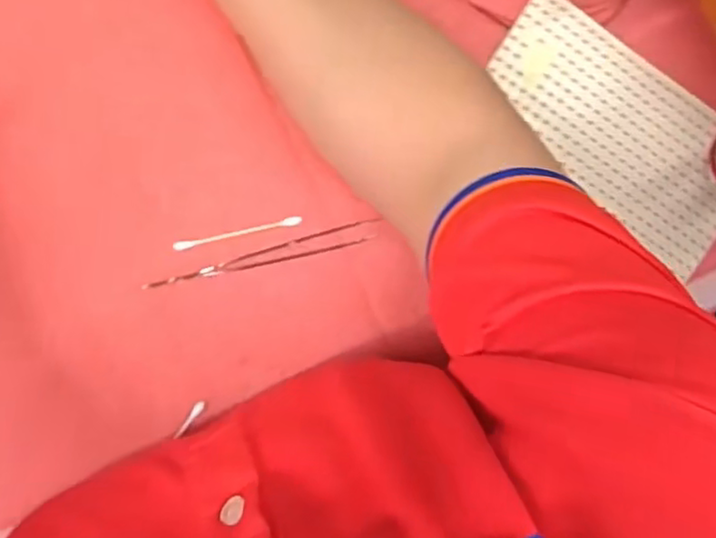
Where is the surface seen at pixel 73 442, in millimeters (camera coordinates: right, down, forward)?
(-160, 97, 383)

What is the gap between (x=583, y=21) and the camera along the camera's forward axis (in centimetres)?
38.0

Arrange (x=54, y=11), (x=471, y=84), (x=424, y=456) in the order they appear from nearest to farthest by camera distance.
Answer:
(x=424, y=456) → (x=471, y=84) → (x=54, y=11)

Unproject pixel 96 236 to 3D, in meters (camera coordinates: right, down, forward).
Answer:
(-0.146, -0.018, 0.380)

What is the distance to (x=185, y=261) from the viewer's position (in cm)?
38.0

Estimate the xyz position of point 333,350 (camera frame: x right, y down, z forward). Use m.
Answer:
(-0.014, 0.047, 0.393)

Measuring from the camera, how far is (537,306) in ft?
0.822

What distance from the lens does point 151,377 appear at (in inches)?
15.19

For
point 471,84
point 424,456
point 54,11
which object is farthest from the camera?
point 54,11

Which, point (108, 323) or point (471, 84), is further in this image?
point (108, 323)

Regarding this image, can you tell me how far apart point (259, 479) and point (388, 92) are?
0.601ft

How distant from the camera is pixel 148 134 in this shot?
0.380 metres

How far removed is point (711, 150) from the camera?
1.281ft

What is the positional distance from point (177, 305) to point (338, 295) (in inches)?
3.57

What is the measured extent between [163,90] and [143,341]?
0.140 m

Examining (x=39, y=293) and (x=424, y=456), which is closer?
(x=424, y=456)

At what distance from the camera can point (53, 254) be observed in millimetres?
379

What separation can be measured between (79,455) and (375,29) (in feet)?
0.921

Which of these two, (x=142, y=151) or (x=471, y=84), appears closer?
(x=471, y=84)

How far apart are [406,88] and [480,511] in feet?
0.626

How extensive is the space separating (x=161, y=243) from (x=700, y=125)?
1.041 feet

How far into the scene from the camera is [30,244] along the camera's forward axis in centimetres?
37.8

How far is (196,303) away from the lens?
0.381 metres
